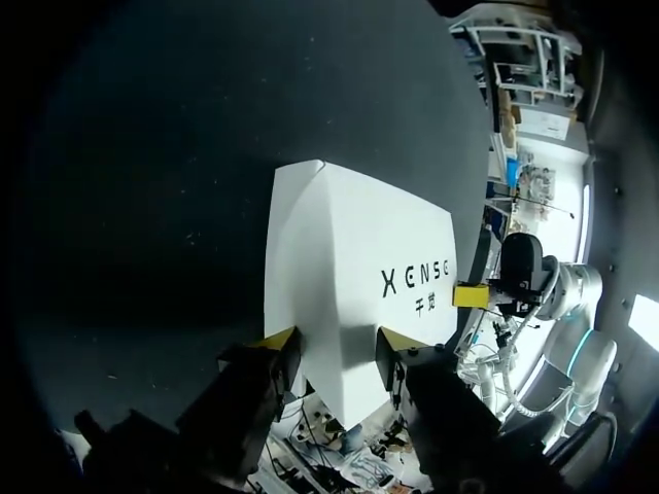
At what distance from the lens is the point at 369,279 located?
0.115m

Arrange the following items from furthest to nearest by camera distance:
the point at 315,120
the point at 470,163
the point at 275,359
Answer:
the point at 470,163
the point at 315,120
the point at 275,359

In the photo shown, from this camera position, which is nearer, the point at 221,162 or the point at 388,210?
the point at 221,162

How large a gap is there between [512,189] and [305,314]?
438.3cm

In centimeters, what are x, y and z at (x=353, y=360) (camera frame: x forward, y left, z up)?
(10.6, -0.8, -5.7)

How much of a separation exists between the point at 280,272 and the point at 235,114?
3.68 inches

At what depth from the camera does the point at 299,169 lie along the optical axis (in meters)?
0.105

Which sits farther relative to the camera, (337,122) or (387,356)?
(337,122)

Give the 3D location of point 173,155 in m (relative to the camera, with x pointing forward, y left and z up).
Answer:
(0.075, 0.081, 0.049)

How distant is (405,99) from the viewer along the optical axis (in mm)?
183

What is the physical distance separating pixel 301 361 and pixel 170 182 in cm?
12.0

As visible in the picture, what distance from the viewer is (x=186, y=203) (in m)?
0.088

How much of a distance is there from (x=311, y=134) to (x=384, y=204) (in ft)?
0.220

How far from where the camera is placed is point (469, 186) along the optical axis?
403 millimetres

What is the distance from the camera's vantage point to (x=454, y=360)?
2.86 inches

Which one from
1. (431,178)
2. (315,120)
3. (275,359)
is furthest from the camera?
(431,178)

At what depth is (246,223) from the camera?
115 mm

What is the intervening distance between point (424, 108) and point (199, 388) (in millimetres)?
365

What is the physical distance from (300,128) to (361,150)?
0.060 m

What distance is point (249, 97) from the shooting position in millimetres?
92

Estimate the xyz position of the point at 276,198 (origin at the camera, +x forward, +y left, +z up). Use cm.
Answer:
(11.6, 3.5, 3.2)

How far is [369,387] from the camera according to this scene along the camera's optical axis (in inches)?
4.47

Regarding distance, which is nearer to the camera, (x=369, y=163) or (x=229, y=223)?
(x=229, y=223)
